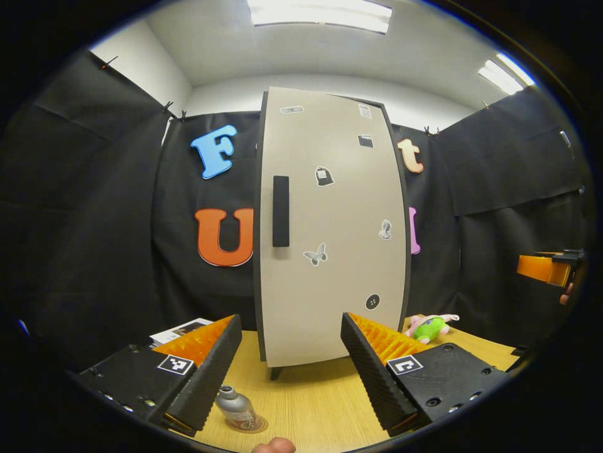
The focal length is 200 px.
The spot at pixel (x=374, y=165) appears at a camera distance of 41.8 centimetres.
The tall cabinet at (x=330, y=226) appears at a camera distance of 37.1 centimetres.
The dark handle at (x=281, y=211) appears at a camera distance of 33.8 centimetres.
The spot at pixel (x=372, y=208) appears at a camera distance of 40.3 centimetres.
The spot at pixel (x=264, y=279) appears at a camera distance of 32.4 centimetres.
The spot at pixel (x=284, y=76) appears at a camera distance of 121.1 centimetres.
